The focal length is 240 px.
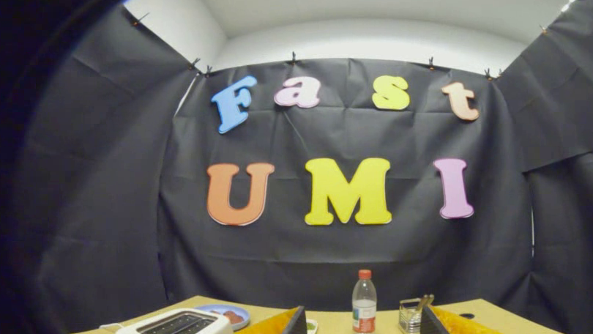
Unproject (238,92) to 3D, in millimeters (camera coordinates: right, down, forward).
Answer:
(-357, -483, 1253)

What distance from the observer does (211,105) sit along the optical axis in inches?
49.09

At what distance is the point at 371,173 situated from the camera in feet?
3.187

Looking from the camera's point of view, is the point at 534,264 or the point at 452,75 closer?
the point at 534,264

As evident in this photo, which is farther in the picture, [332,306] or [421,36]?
[421,36]

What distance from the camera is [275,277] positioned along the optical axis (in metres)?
0.865

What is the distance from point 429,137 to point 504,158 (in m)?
0.414

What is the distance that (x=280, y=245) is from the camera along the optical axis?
3.005 feet

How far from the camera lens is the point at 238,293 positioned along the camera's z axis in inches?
33.72

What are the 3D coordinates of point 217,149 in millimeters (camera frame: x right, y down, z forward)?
(-400, -113, 1135)

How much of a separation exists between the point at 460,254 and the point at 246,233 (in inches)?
37.30

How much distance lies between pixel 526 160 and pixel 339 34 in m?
1.526

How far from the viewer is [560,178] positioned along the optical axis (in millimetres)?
507

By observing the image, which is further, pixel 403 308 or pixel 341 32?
pixel 341 32

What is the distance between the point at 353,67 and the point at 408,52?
1.399ft

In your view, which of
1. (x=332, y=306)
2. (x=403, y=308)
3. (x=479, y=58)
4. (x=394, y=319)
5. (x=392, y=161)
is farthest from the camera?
(x=479, y=58)

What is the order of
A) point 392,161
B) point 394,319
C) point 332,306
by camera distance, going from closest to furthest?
point 394,319 → point 332,306 → point 392,161

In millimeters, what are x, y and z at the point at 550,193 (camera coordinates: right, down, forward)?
(1071, 70, 565)

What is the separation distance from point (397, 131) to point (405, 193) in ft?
1.116

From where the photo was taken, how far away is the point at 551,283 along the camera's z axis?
0.410 m

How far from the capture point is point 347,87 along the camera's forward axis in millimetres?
1149

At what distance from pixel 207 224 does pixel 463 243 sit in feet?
3.795

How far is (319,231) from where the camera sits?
919 mm
